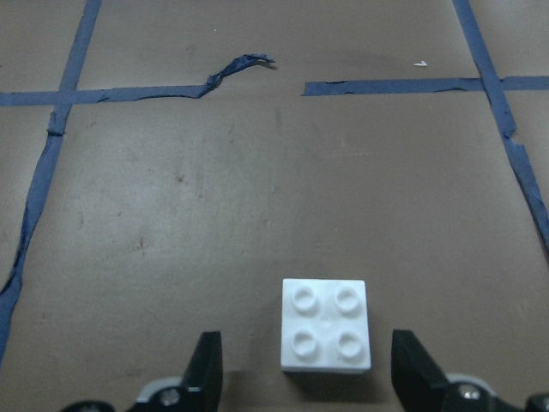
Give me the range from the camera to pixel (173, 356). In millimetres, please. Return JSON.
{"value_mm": 163}

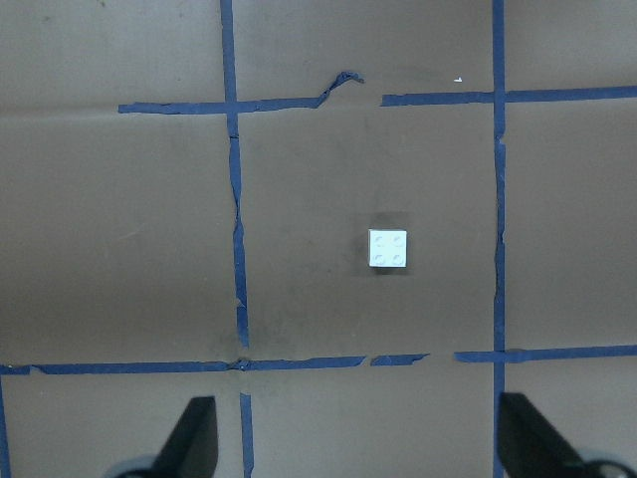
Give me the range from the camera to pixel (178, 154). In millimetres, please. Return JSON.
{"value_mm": 420}

